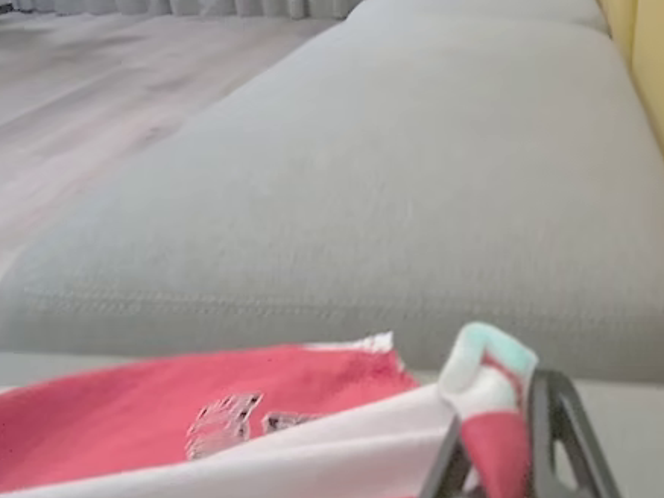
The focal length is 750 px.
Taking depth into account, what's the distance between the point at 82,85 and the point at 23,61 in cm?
About 50.6 cm apart.
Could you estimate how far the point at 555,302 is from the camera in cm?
About 50.5 cm.
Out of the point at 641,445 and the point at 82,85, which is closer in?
The nearer one is the point at 641,445.
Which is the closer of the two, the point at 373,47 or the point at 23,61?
The point at 373,47 is closer to the camera.
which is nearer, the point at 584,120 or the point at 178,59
Looks like the point at 584,120.
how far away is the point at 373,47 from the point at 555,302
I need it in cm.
Around 73.7 cm.
